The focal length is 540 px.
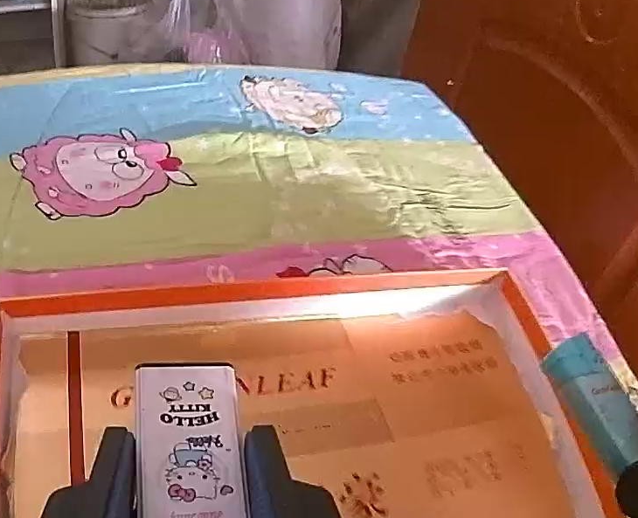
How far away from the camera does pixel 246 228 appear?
349 millimetres

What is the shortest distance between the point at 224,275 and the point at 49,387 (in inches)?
4.86

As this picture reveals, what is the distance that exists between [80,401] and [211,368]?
0.140 m

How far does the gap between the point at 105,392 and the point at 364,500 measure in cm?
13.4

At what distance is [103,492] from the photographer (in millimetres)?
86

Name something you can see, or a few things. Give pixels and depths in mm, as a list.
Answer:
- cartoon-print cloth (198, 183): 372 mm
- teal lighter (592, 393): 154 mm
- shallow orange-rimmed cardboard box (461, 286): 328 mm

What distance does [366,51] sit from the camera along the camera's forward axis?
4.852ft

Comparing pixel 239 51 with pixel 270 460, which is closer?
pixel 270 460

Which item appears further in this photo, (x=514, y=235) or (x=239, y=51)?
(x=239, y=51)

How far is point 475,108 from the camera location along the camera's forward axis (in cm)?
87.8

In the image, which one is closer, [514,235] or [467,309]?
[467,309]

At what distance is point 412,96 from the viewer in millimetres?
570

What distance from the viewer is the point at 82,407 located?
8.94 inches

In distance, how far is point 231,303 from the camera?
0.276 metres

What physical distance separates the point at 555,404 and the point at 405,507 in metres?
0.117

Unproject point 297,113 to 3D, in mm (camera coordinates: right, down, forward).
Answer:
(-16, -132, 478)

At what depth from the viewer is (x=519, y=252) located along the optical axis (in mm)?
413

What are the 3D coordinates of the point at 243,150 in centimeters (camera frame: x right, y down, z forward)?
(-5.7, -8.5, 41.2)
